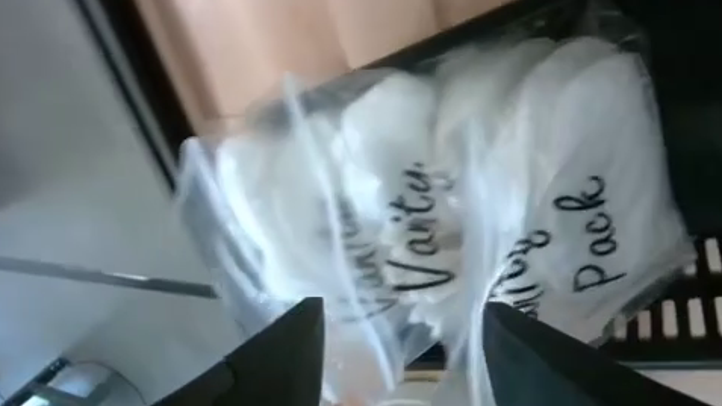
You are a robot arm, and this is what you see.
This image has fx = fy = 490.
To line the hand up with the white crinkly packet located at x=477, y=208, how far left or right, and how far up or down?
Just 1.9 cm to the right and 2.0 cm up.

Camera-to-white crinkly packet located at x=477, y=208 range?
Somewhere near 12.0 cm.

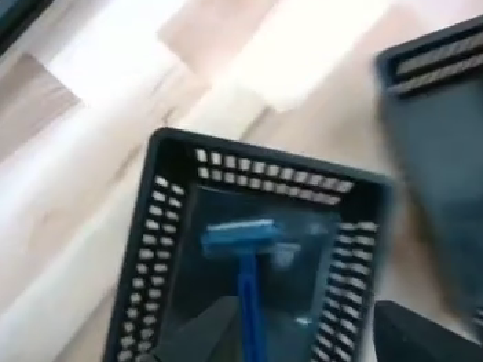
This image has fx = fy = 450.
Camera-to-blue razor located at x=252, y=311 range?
Somewhere near 24.8 cm.

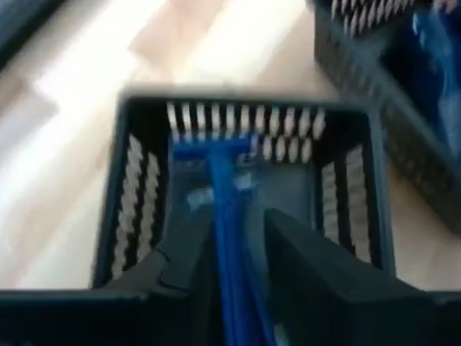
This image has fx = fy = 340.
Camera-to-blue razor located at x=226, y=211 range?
Somewhere near 16.1 cm.

